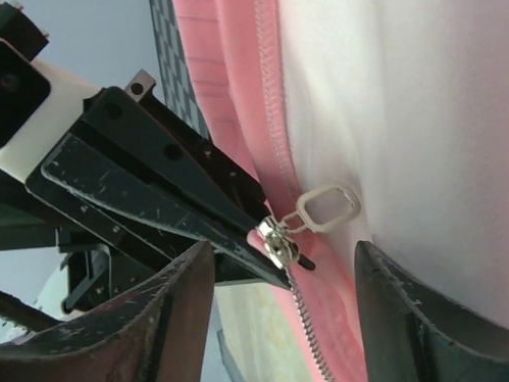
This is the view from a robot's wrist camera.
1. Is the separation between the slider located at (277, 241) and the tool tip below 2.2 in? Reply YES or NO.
YES.
